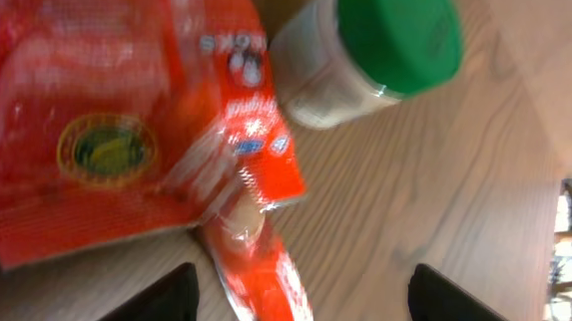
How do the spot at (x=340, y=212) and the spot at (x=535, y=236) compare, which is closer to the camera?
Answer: The spot at (x=340, y=212)
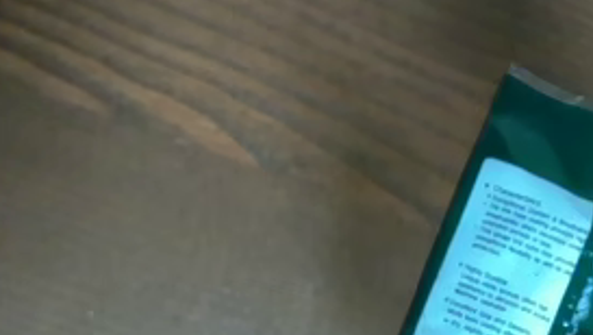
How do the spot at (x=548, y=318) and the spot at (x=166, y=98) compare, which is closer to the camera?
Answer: The spot at (x=548, y=318)
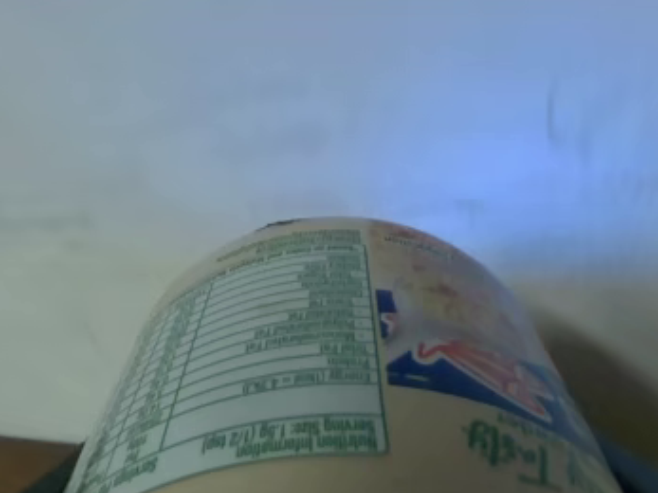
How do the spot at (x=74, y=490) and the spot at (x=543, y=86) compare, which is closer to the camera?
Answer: The spot at (x=74, y=490)
